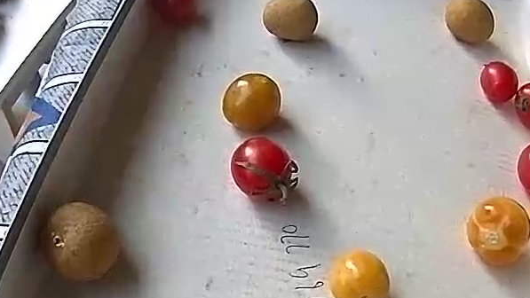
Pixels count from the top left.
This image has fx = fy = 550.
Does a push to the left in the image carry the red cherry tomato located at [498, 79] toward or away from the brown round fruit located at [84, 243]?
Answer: toward
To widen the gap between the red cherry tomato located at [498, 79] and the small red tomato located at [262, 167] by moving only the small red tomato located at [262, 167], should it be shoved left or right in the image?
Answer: left
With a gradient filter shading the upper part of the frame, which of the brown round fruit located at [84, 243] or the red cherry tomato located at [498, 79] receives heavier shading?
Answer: the red cherry tomato
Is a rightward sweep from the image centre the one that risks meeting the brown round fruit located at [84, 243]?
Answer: no
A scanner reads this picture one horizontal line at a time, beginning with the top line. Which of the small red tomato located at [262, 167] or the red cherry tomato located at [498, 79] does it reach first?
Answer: the red cherry tomato
